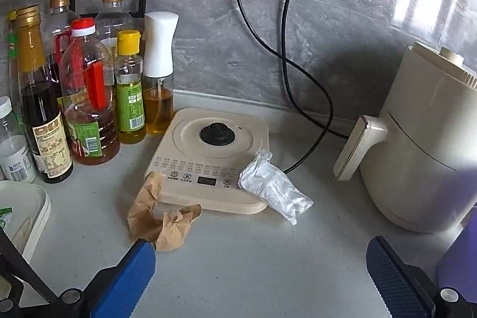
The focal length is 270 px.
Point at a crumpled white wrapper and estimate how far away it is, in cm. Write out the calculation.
Position in the image: (273, 187)
Edges: (248, 164), (304, 212)
Apparent size = sqrt((304 - 248)^2 + (212 - 164)^2) = 74 px
Physical size: about 10.3 cm
Distance from the camera = focal length * physical size / apparent size = 270 * 10.3 / 74 = 37.6 cm
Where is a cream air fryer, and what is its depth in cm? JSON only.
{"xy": [439, 139], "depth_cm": 28.5}
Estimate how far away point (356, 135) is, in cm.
37.1
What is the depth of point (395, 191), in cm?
35.9
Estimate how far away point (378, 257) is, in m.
0.098
